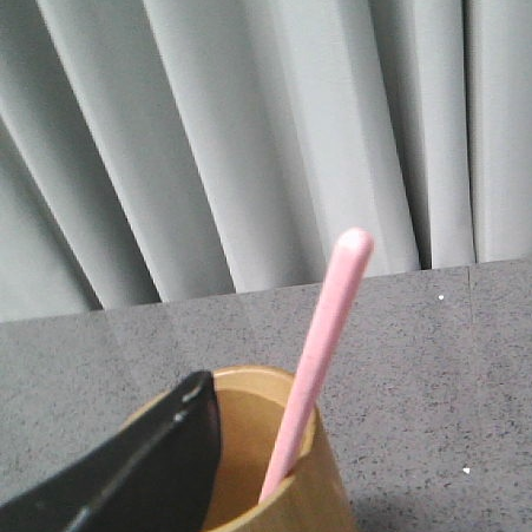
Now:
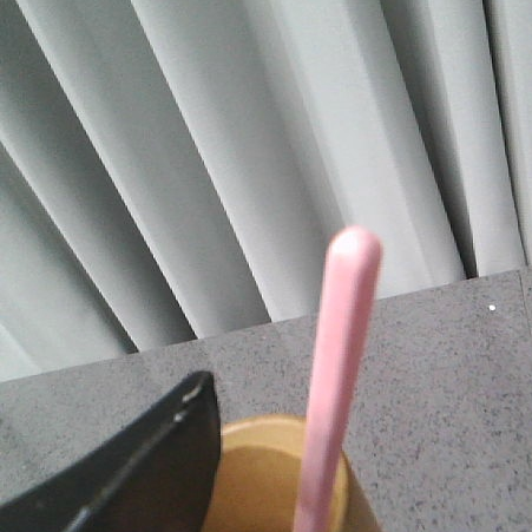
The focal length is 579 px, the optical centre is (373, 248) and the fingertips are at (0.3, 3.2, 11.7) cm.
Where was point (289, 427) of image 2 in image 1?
[268, 376]
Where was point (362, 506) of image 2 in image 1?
[326, 453]
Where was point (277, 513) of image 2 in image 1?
[247, 448]
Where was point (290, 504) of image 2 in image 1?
[264, 442]
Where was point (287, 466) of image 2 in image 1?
[262, 408]
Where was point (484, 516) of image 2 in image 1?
[416, 470]
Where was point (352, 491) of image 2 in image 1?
[318, 440]
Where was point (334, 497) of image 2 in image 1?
[304, 443]
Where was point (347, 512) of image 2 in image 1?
[312, 457]
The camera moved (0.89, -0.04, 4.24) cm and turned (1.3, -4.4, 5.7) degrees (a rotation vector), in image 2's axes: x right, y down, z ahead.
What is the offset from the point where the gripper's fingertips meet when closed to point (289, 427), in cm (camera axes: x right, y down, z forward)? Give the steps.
Same point in image 1: (268, 376)
Lens distortion: small
Without the rotation = (268, 376) rotated by (-1.3, 4.4, -5.7) degrees = (327, 396)
Parallax in x = 327 - 289 = 38 px
Pixels from centre = 327 - 373 = -46 px
Depth = (focal length · move right - pixels from centre · move ahead) / parallax = (579 · 0.89 - (-46) · 4.24) / 38 = (515.31 - (-195.04)) / 38 = 710.35 / 38 = 18.7 cm
Right of the camera = (x - centre x) · depth / focal length = (289 - 373) · 18.7 / 579 = -2.7 cm
Down from the camera = (y - centre y) · depth / focal length = (427 - 248) · 18.7 / 579 = 5.8 cm
Offset = (right, down, depth) - fingertips = (-2.7, 5.8, 18.7) - (0.3, 3.2, 11.7) = (-3.0, 2.6, 7.0) cm
Would the fingertips close on that exact spot? no
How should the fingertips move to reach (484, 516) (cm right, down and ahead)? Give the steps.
Same point in image 1: (416, 470)
Lens distortion: small
Without the rotation = (416, 470) rotated by (-1.3, 4.4, -5.7) degrees = (485, 480)
Parallax in y = 480 - 516 = -36 px
Pixels from centre = 480 - 248 = 232 px
Depth = (focal length · move down - pixels from centre · move ahead) / parallax = (579 · (-0.04) - 232 · 4.24) / (-36) = (-23.16 - 983.68) / (-36) = -1006.84 / (-36) = 28.0 cm
Right of the camera = (x - centre x) · depth / focal length = (484 - 373) · 28.0 / 579 = 5.4 cm
Down from the camera = (y - centre y) · depth / focal length = (516 - 248) · 28.0 / 579 = 13.0 cm
Offset = (right, down, depth) - fingertips = (5.4, 13.0, 28.0) - (0.3, 3.2, 11.7) = (5.1, 9.8, 16.3) cm
Would the fingertips close on that exact spot? no
